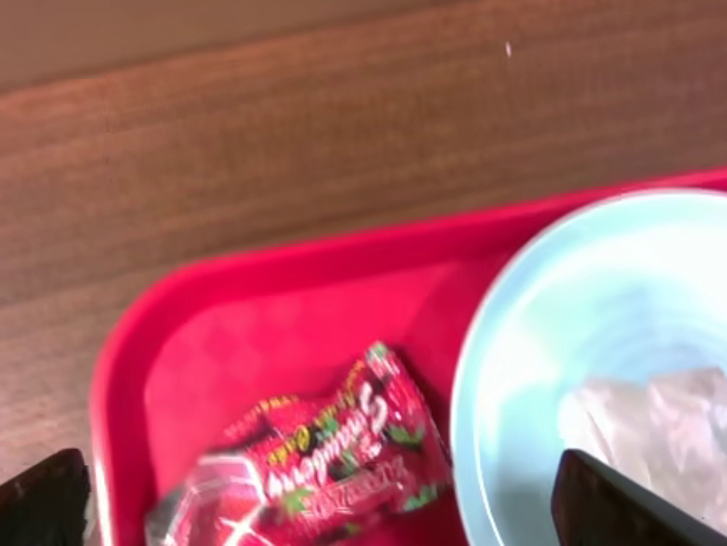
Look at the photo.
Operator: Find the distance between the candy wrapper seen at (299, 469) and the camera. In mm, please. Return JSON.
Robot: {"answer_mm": 178}
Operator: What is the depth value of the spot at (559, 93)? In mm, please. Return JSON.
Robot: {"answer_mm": 247}
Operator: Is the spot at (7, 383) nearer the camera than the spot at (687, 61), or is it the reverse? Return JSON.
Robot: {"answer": "spot at (7, 383)"}
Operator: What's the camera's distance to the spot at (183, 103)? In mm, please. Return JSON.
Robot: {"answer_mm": 229}
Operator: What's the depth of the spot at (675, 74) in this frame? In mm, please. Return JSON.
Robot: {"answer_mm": 256}
